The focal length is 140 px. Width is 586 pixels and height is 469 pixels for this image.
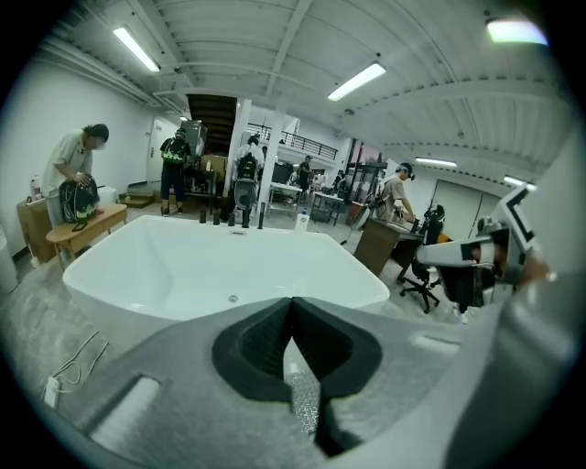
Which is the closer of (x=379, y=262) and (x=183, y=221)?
(x=183, y=221)

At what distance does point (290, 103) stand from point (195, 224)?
11.082 ft

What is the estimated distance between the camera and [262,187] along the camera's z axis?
9.744ft

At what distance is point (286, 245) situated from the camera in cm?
96.4

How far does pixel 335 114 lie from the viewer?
272.5 centimetres

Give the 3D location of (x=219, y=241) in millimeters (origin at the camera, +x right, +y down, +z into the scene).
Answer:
(-458, 58, 780)

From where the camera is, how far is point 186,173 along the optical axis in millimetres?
2216

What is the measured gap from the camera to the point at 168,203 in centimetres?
194.2

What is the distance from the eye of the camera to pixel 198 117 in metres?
2.569

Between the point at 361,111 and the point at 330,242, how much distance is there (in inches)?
120.75

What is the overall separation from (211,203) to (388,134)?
460.3 cm

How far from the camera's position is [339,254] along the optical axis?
0.929 meters

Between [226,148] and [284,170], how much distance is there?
6.881 feet

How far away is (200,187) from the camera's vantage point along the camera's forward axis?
273.8cm

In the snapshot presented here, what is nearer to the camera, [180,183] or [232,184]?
[180,183]

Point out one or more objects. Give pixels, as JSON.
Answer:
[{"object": "dark staircase", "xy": [211, 110]}]

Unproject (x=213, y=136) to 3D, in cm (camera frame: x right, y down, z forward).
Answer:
(-240.2, -283.3, 329.2)

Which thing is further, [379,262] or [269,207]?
[269,207]
